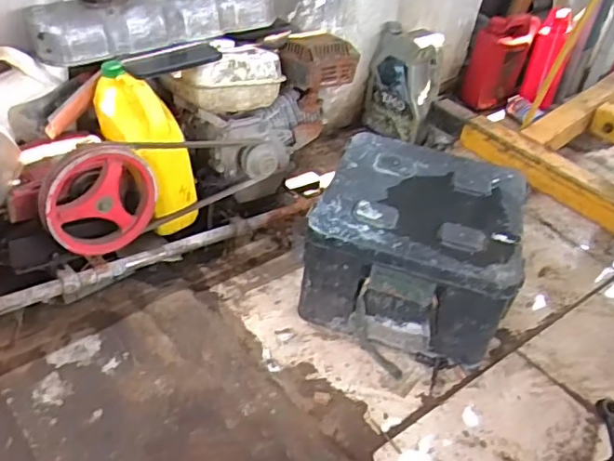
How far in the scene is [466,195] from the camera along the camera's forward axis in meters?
1.088

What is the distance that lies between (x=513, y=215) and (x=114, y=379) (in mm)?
752

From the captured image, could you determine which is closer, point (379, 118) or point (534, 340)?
point (534, 340)

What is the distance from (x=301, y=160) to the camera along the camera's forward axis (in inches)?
60.93

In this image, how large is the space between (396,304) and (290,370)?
0.737ft

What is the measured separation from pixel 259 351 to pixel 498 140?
0.777m

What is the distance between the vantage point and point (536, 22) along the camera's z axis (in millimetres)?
1662

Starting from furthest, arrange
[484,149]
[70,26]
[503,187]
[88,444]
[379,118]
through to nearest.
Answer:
[379,118] → [484,149] → [503,187] → [70,26] → [88,444]

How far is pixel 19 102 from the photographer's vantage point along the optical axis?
102.3 centimetres

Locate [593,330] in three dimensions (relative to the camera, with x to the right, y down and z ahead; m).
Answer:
(0.572, 0.200, 1.174)

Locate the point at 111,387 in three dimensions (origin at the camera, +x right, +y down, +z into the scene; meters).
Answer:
(-0.318, 0.255, 0.955)

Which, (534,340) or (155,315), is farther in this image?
(534,340)

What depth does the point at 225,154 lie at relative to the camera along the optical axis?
114.5 cm

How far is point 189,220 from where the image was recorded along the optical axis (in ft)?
3.735

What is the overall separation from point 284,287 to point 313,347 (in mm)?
159

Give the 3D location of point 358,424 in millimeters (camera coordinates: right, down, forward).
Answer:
(85, 318, 962)

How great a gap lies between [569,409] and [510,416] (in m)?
0.114

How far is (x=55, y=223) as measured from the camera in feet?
2.996

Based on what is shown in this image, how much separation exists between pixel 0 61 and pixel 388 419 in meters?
0.896

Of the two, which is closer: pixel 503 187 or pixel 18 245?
pixel 18 245

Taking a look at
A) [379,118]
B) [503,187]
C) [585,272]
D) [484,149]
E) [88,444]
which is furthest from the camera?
[379,118]

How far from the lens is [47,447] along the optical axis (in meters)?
0.869

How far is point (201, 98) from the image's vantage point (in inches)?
41.89
